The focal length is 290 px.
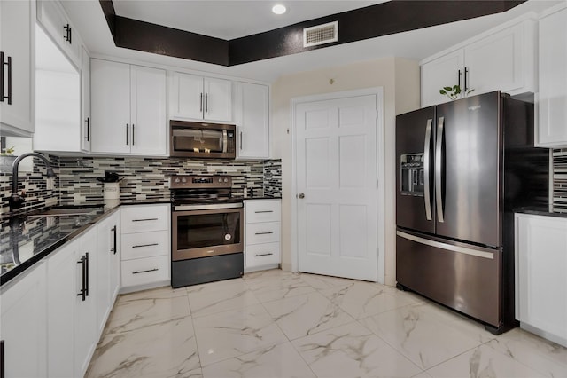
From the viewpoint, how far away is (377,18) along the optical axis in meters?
2.50

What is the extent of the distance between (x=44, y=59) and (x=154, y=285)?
2.14 m

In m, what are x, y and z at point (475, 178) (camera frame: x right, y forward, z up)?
(1.42, 2.17, 0.08)

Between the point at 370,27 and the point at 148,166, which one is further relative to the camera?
the point at 148,166

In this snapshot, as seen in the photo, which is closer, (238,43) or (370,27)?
(370,27)

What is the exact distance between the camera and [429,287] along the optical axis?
2529 mm

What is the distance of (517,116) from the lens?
2148 mm

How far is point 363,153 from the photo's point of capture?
309 centimetres

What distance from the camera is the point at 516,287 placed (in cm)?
212

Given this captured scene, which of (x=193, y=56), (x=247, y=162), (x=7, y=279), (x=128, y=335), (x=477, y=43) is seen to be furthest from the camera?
(x=247, y=162)

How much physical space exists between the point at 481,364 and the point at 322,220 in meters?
1.85

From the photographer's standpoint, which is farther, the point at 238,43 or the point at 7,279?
the point at 238,43

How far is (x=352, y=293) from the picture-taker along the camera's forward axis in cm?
283

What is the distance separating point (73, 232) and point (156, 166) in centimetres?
213

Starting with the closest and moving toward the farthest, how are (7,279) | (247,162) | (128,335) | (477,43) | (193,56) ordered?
(7,279)
(128,335)
(477,43)
(193,56)
(247,162)

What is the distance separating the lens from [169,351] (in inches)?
74.9

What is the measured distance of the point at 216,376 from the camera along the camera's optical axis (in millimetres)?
1664

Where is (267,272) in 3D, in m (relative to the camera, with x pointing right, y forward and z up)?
(-0.19, 3.44, -0.98)

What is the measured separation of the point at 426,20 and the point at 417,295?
2386 mm

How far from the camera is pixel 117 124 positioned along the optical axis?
9.52ft

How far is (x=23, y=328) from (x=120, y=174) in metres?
2.61

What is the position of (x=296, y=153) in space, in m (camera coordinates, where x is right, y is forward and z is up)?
(0.15, 3.42, 0.41)

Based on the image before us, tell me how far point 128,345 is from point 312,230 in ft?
6.68
